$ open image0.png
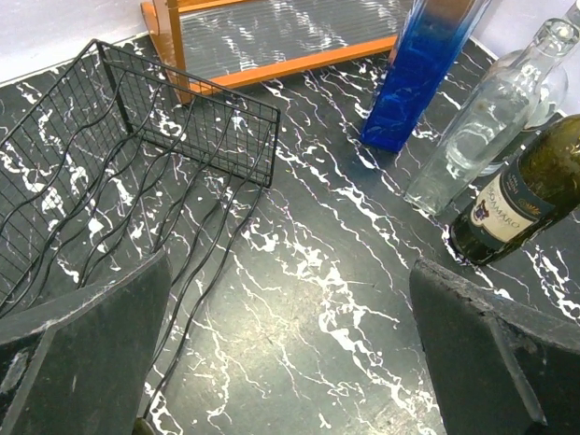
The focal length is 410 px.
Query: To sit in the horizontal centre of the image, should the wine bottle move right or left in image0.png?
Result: Left.
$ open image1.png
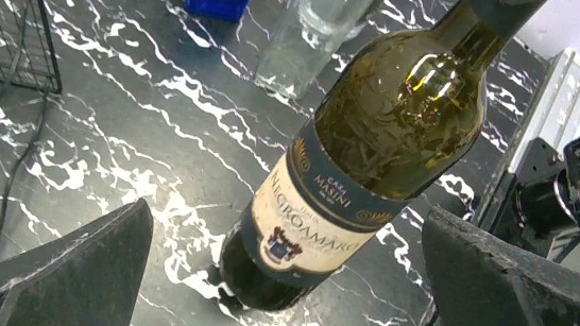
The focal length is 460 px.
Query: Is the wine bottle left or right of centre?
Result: Right.
